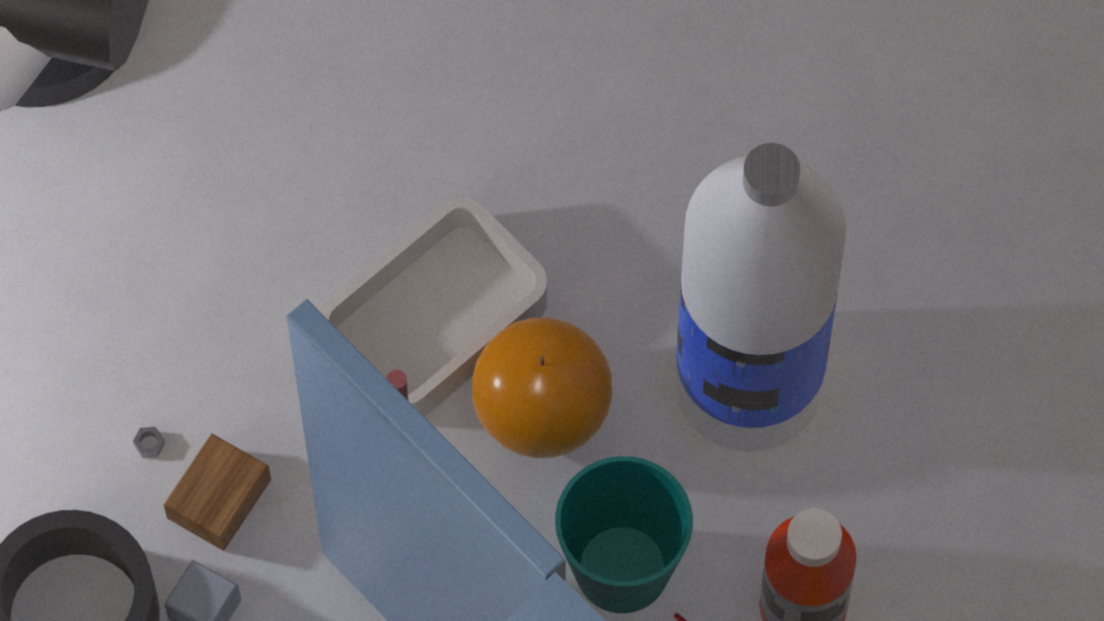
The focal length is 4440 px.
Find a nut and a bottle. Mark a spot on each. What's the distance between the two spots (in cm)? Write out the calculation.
Nut: at (145, 433), depth ≈ 261.8 cm
Bottle: at (807, 569), depth ≈ 247.8 cm
Difference across the image ≈ 38.9 cm
Depth difference = 261.8 - 247.8 = 14.0 cm
Distance = √(difference across the image² + depth difference²) = √(38.9² + 14.0²) = 41.3 cm
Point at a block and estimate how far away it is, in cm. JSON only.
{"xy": [202, 596], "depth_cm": 255.2}
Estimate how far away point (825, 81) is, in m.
2.709
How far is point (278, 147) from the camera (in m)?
2.693
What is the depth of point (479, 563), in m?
2.289
